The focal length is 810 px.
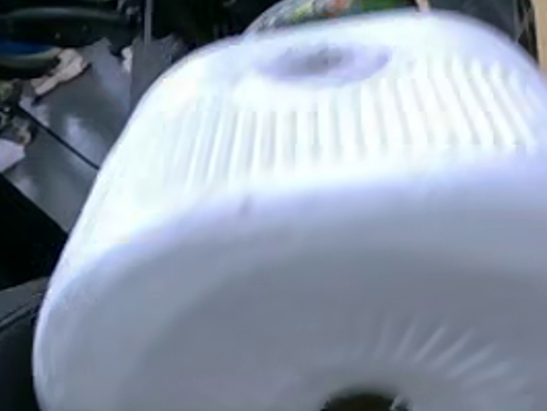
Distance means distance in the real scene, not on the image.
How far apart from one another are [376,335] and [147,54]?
10.9cm

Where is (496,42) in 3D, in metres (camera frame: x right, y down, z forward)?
(0.024, -0.018, 0.087)

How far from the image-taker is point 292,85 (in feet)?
0.261

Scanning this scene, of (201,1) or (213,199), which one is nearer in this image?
(213,199)

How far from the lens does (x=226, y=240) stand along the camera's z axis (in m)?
0.065

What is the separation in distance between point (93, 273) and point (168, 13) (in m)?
0.104

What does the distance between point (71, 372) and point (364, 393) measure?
0.087ft

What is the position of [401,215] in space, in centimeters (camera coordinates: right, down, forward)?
(1.0, 0.1, 6.4)

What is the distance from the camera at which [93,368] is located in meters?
0.071

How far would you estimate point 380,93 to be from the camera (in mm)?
75

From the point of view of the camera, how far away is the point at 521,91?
7.4cm

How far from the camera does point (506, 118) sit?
0.069 meters

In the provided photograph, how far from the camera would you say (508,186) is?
6.3cm

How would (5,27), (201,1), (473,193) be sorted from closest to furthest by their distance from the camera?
(473,193) < (201,1) < (5,27)

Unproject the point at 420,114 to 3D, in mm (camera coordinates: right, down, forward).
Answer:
(13, -8, 71)

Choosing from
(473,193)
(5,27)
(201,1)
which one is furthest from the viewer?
(5,27)

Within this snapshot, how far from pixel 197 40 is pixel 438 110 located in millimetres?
101

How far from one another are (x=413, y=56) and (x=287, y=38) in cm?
1.7

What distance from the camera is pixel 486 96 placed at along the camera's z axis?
73 mm

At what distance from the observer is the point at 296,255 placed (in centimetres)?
6.5

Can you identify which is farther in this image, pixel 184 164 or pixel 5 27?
pixel 5 27

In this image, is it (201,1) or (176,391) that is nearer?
(176,391)
